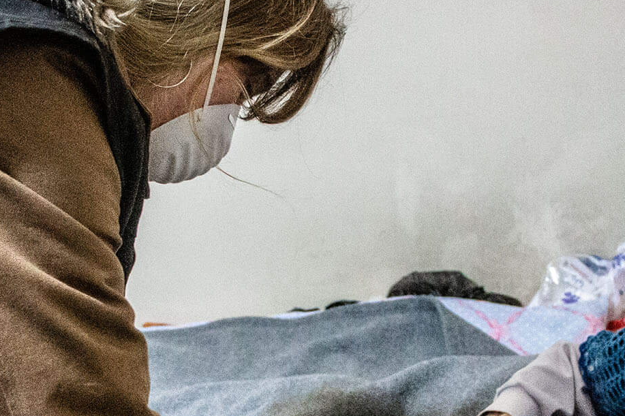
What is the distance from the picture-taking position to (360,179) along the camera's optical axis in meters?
2.46

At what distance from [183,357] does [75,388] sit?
1.25 meters

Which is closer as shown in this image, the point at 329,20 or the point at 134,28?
the point at 134,28

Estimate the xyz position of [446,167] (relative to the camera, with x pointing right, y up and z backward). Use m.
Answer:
(0.33, 0.10, -2.42)

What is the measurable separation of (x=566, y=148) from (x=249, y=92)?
151 centimetres

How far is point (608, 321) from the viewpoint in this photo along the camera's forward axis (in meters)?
2.07

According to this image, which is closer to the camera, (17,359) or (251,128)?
(17,359)

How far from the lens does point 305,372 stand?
188 centimetres

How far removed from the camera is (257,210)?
2.52 metres

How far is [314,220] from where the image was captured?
2.50 metres

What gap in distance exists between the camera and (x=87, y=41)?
0.78 meters

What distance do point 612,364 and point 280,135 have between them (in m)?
1.15

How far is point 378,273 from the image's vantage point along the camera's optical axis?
2.54m

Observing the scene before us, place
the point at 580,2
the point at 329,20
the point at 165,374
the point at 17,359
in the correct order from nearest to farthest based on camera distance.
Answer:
the point at 17,359
the point at 329,20
the point at 165,374
the point at 580,2

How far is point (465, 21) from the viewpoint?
2.32 m

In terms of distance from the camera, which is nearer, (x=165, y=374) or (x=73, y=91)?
(x=73, y=91)

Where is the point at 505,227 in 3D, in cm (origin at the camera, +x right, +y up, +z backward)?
(49, -5, -245)

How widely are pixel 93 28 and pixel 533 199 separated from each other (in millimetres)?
1751

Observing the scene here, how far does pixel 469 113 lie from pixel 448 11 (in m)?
0.24

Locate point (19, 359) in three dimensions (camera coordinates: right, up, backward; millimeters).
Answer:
(-214, -111, -712)

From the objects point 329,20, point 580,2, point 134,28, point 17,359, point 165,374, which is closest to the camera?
point 17,359

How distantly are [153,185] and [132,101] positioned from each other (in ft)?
5.48

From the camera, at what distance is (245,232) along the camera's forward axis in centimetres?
254
